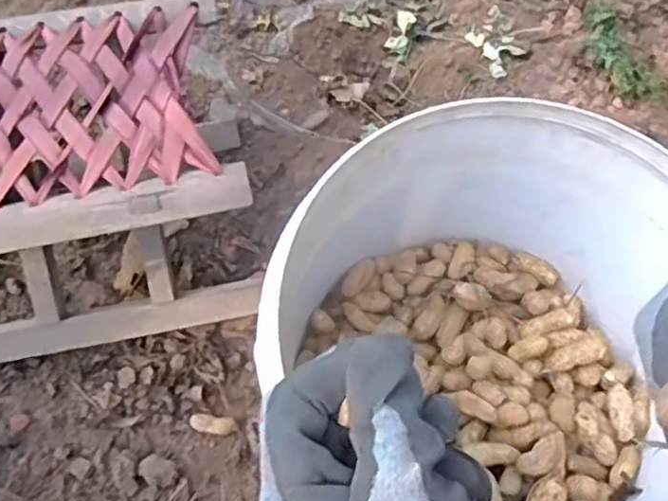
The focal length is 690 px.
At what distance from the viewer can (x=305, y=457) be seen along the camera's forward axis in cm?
22.9

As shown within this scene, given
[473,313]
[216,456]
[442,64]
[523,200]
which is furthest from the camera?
[442,64]

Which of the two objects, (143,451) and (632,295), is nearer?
(632,295)

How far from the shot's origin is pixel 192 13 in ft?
1.770

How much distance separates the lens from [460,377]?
46.4 cm

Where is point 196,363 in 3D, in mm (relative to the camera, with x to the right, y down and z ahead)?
(-120, 98, 598)

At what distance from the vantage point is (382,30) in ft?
2.752

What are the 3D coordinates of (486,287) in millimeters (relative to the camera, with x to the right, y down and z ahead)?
(112, 27, 508)

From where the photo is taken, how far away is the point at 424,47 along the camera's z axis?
826 mm

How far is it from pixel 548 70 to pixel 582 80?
4.0cm

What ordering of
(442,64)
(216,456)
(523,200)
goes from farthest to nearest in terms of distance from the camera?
(442,64), (216,456), (523,200)

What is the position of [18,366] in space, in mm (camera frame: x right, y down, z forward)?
(-270, 99, 586)

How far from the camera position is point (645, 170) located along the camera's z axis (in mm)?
390

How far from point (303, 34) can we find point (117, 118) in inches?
15.05

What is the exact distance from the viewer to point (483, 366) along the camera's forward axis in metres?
0.462

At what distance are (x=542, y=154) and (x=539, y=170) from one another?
0.015 meters

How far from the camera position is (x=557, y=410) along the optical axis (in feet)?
1.460

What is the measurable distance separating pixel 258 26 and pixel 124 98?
0.356 meters

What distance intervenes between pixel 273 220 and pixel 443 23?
363 mm

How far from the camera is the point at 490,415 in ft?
1.429

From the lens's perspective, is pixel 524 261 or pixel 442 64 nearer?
pixel 524 261

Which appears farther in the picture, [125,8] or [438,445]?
[125,8]

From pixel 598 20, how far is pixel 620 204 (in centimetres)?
50.3
